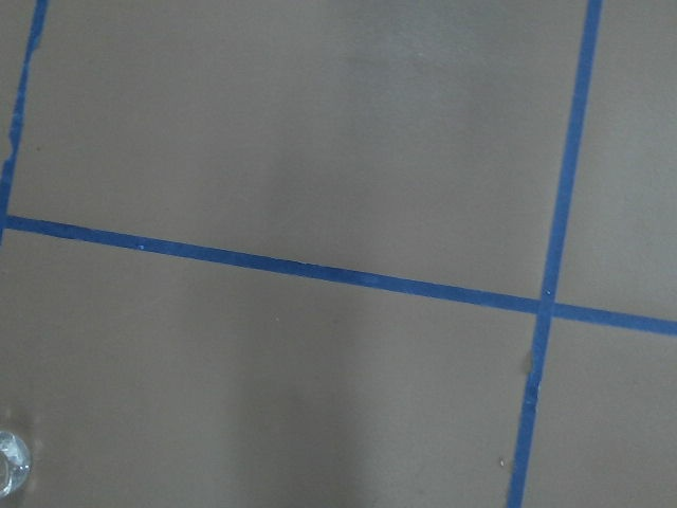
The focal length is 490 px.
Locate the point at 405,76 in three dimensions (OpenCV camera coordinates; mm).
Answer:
(47, -125, 348)

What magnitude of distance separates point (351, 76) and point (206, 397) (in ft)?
0.83

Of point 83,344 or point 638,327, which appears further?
point 83,344

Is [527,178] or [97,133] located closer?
[527,178]

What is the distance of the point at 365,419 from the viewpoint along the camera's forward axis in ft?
1.12

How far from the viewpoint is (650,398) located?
0.33 metres

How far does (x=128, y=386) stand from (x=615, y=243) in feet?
1.17

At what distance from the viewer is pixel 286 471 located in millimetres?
345

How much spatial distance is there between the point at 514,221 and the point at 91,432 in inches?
13.33

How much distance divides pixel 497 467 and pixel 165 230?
287 mm

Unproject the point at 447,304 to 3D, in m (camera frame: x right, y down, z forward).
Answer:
(0.075, 0.036, 0.341)

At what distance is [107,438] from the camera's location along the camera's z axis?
1.163 ft

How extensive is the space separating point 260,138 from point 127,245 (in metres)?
0.12

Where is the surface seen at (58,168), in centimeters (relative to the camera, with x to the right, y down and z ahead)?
(-20.9, -6.2, 36.4)

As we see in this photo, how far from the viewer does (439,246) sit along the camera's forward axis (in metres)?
0.34

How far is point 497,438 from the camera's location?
13.23 inches

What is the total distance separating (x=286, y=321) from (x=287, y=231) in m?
0.06

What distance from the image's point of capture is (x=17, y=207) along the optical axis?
1.197 ft

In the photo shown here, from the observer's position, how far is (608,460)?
1.086 feet

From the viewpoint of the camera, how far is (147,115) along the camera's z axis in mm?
361
